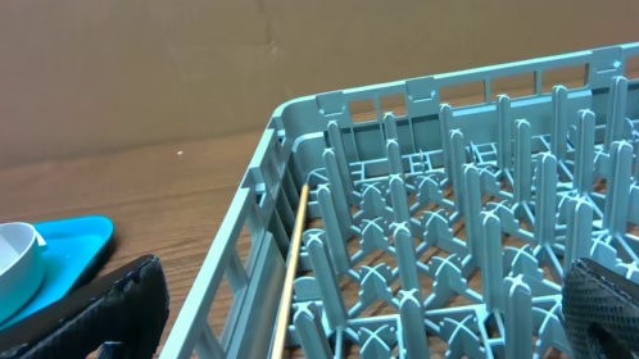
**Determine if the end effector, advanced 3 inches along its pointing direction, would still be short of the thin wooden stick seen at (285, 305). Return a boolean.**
true

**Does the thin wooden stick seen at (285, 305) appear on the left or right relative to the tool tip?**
Left, I think.

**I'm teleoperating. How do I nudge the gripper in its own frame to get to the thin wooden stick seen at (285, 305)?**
You'd move 2.2 inches left, 6.6 inches down and 5.6 inches forward.

